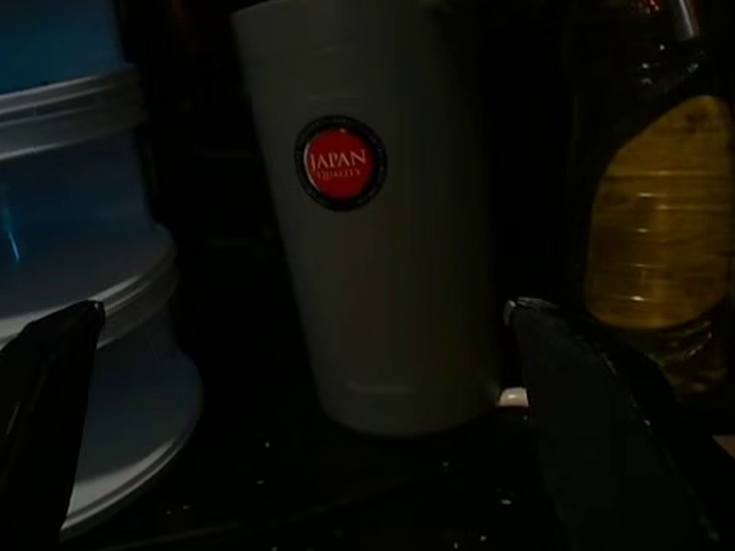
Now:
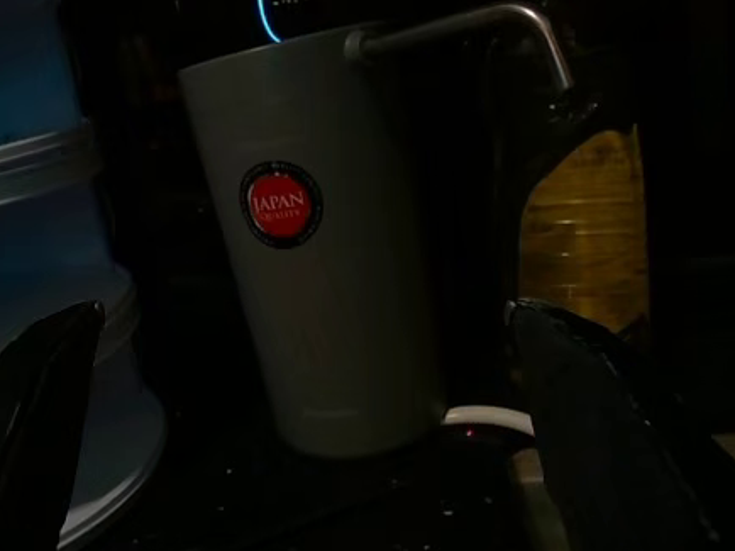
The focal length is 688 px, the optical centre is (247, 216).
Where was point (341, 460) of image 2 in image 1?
[387, 437]
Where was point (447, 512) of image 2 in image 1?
[505, 501]
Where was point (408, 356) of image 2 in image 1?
[467, 332]
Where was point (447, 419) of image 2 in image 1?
[503, 401]
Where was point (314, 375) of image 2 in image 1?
[364, 347]
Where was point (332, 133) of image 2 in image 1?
[401, 86]
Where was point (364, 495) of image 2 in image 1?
[413, 477]
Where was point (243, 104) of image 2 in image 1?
[303, 51]
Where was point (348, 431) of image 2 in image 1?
[396, 408]
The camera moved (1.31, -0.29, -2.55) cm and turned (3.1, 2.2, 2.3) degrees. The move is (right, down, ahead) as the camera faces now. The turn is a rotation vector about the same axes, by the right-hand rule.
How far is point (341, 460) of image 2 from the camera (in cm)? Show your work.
In image 1: (387, 437)
Lens distortion: small
Corrected for the turn = (387, 437) rotated by (-3.1, -2.2, -2.3) degrees = (372, 472)
Shift in x = 372 − 341 = 31 px
Pixels from centre = 372 − 247 = 125 px
Depth = (focal length × move right − pixels from centre × move ahead) ÷ shift = (688 × 1.31 − 125 × (-2.55)) ÷ 31 = (901.28 − (-318.75)) ÷ 31 = 1220.03 ÷ 31 = 39.4 cm
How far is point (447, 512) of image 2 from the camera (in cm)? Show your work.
In image 1: (505, 501)
Lens distortion: small
Corrected for the turn = (505, 501) rotated by (-3.1, -2.2, -2.3) degrees = (493, 531)
Shift in x = 493 − 447 = 46 px
Pixels from centre = 493 − 247 = 246 px
Depth = (focal length × move right − pixels from centre × move ahead) ÷ shift = (688 × 1.31 − 246 × (-2.55)) ÷ 46 = (901.28 − (-627.3)) ÷ 46 = 1528.58 ÷ 46 = 33.2 cm
